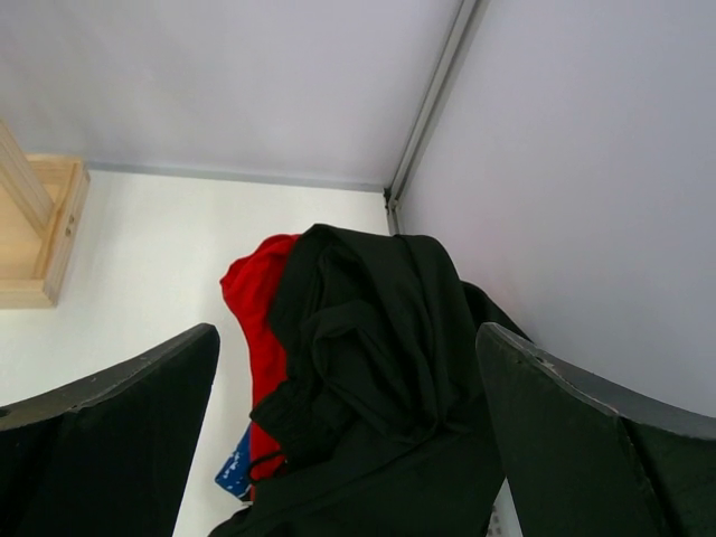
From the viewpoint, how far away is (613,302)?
1.198 ft

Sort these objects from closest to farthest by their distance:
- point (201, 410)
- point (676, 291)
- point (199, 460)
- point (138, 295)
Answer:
point (201, 410) < point (676, 291) < point (199, 460) < point (138, 295)

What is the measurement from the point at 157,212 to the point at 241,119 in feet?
0.665

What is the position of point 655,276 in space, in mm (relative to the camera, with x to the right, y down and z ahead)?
(225, 3, 329)

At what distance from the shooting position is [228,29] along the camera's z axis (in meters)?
0.590

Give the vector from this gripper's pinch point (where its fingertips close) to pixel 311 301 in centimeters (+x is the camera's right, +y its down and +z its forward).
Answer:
(-3.3, 0.3, 20.1)

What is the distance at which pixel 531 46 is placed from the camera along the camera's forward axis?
1.538 ft

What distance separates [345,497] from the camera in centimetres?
29.9

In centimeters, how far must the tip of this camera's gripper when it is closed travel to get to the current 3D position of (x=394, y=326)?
17.4

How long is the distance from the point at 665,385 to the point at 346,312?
0.241 m

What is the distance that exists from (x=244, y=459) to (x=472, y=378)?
0.219m

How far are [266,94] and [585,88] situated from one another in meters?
0.461

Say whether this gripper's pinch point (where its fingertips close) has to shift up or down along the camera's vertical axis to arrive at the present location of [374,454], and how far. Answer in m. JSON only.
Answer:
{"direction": "down", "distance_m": 0.111}

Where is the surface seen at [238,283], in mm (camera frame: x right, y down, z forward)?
(-108, 10, 398)

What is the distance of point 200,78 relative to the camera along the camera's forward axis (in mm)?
646

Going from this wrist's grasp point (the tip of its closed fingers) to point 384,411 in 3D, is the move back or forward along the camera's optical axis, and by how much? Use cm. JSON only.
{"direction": "forward", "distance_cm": 16.7}

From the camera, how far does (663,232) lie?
322 mm

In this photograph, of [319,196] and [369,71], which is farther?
[319,196]

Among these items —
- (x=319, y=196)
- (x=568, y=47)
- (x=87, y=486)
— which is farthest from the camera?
(x=319, y=196)

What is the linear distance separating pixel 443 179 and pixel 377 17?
24.6 centimetres

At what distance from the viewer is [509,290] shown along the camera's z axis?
0.506 m

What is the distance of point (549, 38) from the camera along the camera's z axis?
44.2 cm

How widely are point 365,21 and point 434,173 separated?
9.64 inches

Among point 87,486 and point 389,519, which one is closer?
point 87,486

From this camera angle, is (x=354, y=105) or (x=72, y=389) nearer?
(x=72, y=389)

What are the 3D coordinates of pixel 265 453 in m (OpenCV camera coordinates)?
(-0.081, 0.160, 0.385)

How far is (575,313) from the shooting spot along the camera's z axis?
1.332 feet
